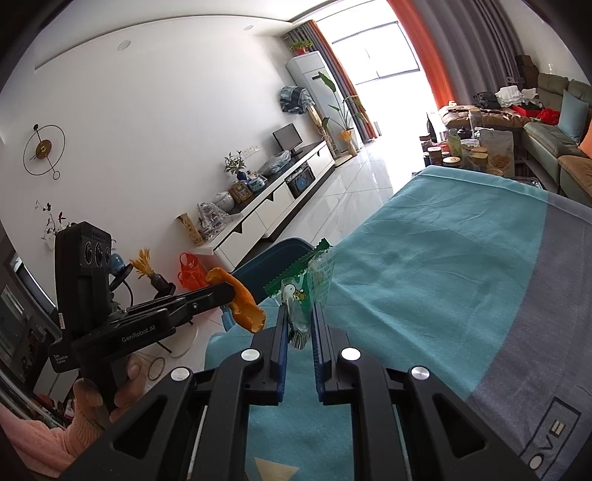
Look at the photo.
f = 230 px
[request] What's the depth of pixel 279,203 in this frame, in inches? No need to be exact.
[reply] 79 in
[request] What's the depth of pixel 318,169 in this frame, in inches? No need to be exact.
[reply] 98 in
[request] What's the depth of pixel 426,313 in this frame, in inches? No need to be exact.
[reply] 6 in
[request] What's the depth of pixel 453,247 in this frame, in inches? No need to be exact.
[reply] 7 in
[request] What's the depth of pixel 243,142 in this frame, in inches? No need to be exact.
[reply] 84 in
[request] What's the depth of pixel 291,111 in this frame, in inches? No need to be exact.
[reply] 104 in
